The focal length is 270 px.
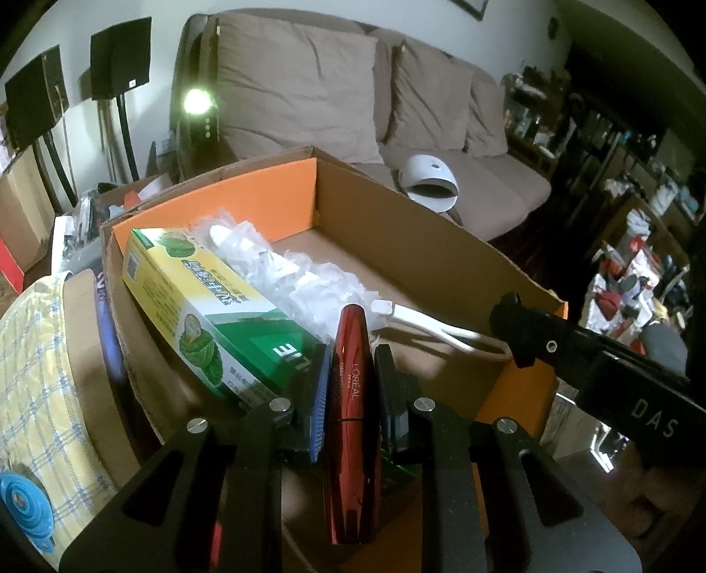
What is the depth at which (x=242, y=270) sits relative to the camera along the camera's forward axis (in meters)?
0.187

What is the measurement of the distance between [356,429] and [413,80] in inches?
46.38

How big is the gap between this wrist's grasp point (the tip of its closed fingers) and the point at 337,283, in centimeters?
8.1

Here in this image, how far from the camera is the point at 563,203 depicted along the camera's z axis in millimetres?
2240

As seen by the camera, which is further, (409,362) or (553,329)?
(409,362)

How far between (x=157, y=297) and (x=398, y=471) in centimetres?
16.6

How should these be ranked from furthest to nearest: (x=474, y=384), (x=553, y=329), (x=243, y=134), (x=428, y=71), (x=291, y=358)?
(x=428, y=71), (x=243, y=134), (x=474, y=384), (x=291, y=358), (x=553, y=329)

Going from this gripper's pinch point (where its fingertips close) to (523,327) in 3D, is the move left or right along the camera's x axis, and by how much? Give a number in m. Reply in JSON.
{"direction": "right", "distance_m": 0.081}

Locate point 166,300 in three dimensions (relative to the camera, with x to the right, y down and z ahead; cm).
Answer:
(-10.7, 1.0, 13.2)

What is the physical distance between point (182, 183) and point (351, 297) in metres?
0.188

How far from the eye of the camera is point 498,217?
871 millimetres

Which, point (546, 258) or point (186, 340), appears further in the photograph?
point (546, 258)

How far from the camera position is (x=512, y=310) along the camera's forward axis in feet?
0.376

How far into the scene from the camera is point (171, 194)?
7.78 inches

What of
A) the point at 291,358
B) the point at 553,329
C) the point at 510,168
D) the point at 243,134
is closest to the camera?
the point at 553,329

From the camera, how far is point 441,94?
0.937 m

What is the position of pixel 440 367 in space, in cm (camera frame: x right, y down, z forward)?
(7.9, 7.4, 22.4)

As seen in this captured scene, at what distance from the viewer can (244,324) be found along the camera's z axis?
140mm

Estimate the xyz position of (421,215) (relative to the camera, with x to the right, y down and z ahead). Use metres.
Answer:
(0.066, -0.064, 0.244)

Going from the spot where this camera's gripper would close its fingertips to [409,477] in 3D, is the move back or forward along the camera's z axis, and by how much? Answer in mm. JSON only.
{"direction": "back", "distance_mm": 20}

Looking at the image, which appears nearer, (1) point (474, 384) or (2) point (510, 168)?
(1) point (474, 384)

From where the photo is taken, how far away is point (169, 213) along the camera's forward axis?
19.4 cm

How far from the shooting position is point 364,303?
208 millimetres

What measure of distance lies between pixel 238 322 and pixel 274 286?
0.172ft

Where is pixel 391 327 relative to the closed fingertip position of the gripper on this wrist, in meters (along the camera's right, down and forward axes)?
(0.037, 0.005, 0.112)

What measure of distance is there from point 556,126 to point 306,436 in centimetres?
296.5

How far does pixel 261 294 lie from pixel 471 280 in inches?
6.99
